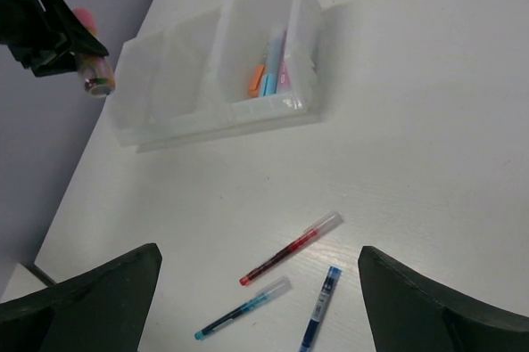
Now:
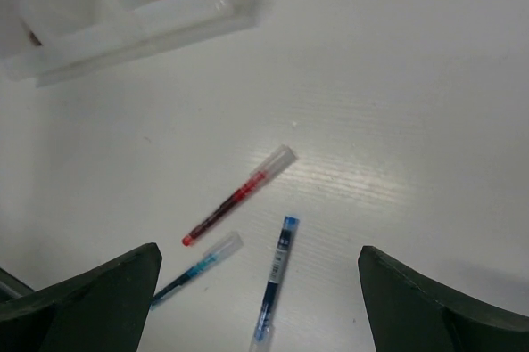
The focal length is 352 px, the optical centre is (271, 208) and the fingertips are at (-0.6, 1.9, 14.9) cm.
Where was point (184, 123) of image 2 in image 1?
[254, 188]
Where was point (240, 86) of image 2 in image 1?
[303, 164]
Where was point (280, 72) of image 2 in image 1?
[336, 156]
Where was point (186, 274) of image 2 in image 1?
[239, 309]
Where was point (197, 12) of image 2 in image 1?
[279, 109]
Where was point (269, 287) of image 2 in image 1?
[311, 324]
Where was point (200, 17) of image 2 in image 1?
[280, 112]
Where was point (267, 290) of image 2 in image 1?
[308, 327]
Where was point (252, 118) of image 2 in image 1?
[311, 189]
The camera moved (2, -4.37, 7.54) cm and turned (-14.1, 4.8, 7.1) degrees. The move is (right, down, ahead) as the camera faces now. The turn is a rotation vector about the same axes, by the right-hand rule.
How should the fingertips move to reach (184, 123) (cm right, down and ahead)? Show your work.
Match in image 1: (254, 188)
Lens distortion: small
Corrected for the turn = (254, 188) rotated by (14.1, -4.8, -7.1) degrees = (215, 102)
Shift in x = 215 - 184 = 31 px
Pixels from centre = 215 - 271 = -56 px
Depth = (focal length × move right - pixels from centre × move ahead) / shift = (352 × 2 - (-56) × 7.54) / 31 = (704 - (-422.24)) / 31 = 1126.24 / 31 = 36.3 cm
Right of the camera = (x - centre x) × depth / focal length = (184 - 271) × 36.3 / 352 = -9.0 cm
Down from the camera = (y - centre y) × depth / focal length = (123 - 208) × 36.3 / 352 = -8.8 cm
From the fingertips = (right, down, depth) - fingertips = (-9.0, -8.8, 36.3) - (-0.6, 1.9, 14.9) = (-8.4, -10.7, 21.4) cm
Between the fingers? no
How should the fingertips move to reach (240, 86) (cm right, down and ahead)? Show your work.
Match in image 1: (303, 164)
Lens distortion: small
Corrected for the turn = (303, 164) rotated by (14.1, -4.8, -7.1) degrees = (263, 70)
Shift in x = 263 - 240 = 23 px
Pixels from centre = 263 - 271 = -8 px
Depth = (focal length × move right - pixels from centre × move ahead) / shift = (352 × 2 - (-8) × 7.54) / 23 = (704 - (-60.32)) / 23 = 764.32 / 23 = 33.2 cm
Right of the camera = (x - centre x) × depth / focal length = (240 - 271) × 33.2 / 352 = -2.9 cm
Down from the camera = (y - centre y) × depth / focal length = (86 - 208) × 33.2 / 352 = -11.5 cm
From the fingertips = (right, down, depth) - fingertips = (-2.9, -11.5, 33.2) - (-0.6, 1.9, 14.9) = (-2.3, -13.4, 18.3) cm
Between the fingers? no
